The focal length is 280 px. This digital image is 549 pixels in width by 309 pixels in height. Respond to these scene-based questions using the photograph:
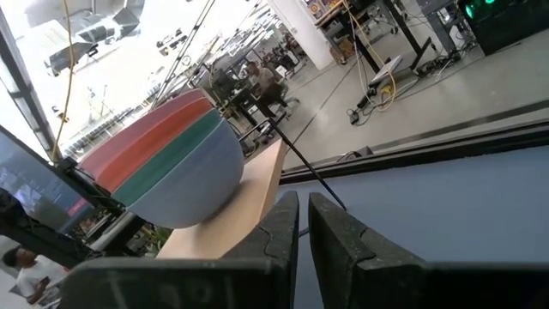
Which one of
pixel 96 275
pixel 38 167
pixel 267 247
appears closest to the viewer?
pixel 96 275

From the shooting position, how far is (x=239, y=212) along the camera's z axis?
10.65 inches

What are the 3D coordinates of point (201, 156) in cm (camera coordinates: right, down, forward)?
(-7.5, 0.0, 26.6)

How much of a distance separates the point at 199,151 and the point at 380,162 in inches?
12.32

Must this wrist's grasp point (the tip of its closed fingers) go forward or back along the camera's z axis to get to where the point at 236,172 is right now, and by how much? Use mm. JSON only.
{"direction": "forward", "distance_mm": 198}

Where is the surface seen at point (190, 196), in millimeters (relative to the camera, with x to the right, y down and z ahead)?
(-89, 41, 278)

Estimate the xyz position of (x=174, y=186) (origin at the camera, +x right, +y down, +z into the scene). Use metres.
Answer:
(-0.101, 0.029, 0.267)

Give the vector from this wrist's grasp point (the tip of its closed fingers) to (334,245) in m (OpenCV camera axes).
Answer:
(0.002, 0.001, -0.047)

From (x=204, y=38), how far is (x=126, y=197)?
424.5cm

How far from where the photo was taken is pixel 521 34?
1.75 metres

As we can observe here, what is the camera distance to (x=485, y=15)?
1.79 meters

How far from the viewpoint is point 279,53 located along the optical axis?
423.0 cm

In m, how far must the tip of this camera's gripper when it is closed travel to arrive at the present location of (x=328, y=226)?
0.04

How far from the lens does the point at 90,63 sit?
351.6 cm

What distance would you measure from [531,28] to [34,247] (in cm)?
259.5

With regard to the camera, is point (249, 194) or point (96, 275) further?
point (249, 194)

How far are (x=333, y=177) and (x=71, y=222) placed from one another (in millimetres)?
1200

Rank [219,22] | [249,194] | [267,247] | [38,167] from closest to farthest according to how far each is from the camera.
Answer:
[267,247]
[249,194]
[38,167]
[219,22]

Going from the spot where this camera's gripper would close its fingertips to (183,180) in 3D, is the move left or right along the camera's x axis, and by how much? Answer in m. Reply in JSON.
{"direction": "left", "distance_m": 0.103}

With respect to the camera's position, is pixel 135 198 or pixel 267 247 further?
pixel 135 198

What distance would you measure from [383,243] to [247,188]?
260 mm

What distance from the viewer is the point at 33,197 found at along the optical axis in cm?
110.0

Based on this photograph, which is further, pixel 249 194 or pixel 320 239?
pixel 249 194

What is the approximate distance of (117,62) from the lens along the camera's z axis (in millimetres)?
3643

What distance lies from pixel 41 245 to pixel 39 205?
0.73m

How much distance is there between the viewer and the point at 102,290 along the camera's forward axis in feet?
0.12

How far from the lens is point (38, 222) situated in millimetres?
595
